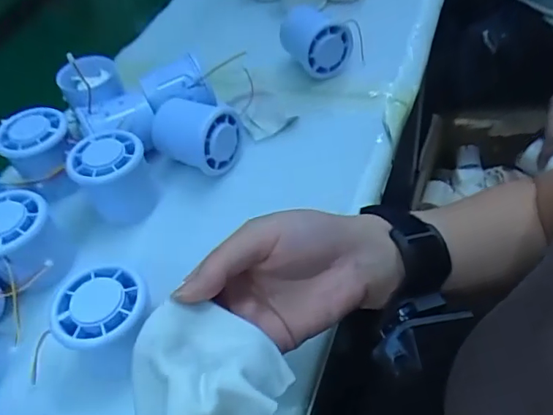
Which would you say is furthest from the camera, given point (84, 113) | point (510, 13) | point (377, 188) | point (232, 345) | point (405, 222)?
point (510, 13)

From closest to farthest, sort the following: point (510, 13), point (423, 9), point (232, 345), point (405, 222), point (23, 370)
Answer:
point (232, 345) → point (405, 222) → point (23, 370) → point (423, 9) → point (510, 13)

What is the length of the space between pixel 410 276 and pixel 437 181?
0.750m

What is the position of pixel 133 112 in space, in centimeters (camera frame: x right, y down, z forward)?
(-12.0, -8.0, 43.2)

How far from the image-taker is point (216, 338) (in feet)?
0.756

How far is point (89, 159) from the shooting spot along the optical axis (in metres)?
0.383

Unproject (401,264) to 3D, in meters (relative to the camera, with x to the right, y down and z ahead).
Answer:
(0.070, 0.032, 0.279)

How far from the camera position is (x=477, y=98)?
91.9 cm

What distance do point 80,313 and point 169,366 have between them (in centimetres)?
10.8

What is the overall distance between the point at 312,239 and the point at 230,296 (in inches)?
2.03

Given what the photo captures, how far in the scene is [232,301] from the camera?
261mm

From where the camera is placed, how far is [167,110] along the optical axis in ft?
1.431

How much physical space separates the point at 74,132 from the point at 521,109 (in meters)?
0.802

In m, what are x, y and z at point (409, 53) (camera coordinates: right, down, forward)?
(0.143, -0.166, 0.536)

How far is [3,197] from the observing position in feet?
1.214

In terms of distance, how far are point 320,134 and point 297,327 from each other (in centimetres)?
24.5

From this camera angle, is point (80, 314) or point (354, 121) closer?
point (80, 314)

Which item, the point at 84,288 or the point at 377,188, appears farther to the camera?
the point at 377,188

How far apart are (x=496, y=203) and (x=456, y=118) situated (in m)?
0.631

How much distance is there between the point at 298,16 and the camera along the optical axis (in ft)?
1.690

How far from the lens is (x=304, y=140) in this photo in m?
0.466

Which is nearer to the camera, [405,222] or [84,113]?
[405,222]

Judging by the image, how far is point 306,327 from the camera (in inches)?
10.44
